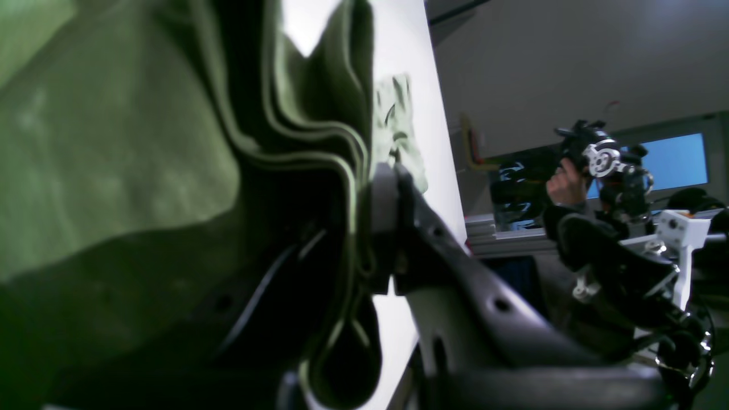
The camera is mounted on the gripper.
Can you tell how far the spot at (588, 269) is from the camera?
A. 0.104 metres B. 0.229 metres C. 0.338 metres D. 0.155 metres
C.
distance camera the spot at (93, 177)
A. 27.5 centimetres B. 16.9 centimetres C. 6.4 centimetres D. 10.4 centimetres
D.
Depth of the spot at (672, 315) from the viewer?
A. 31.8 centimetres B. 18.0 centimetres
A.
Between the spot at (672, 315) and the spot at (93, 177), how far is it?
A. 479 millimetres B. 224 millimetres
A.
